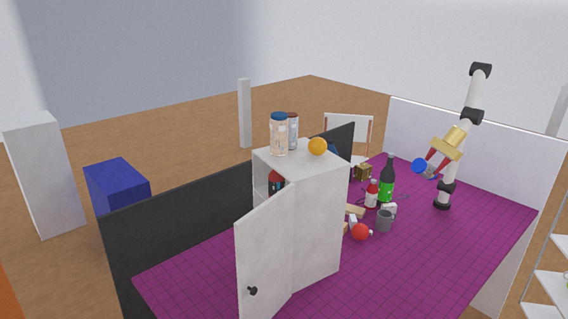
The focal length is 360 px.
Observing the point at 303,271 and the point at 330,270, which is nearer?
the point at 303,271

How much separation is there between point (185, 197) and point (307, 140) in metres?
0.75

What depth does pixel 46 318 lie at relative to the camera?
86.61 inches

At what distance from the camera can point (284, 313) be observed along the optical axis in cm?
126.8

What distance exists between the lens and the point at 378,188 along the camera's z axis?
184.3 centimetres

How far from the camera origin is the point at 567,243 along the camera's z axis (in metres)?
2.02

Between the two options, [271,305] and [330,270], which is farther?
[330,270]

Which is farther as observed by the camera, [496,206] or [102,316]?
[102,316]

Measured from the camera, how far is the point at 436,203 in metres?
1.86

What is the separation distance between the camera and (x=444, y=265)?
4.903ft

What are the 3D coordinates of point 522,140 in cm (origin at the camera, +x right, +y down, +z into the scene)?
(122.0, -9.9, 182.4)

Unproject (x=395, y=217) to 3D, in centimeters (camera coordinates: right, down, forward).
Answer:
(53.9, 27.9, 171.7)

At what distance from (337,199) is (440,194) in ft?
2.77

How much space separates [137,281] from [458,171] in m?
1.82

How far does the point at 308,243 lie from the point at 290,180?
0.955 ft

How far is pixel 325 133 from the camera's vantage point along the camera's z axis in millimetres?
2415

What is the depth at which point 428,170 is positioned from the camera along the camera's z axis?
1.51m
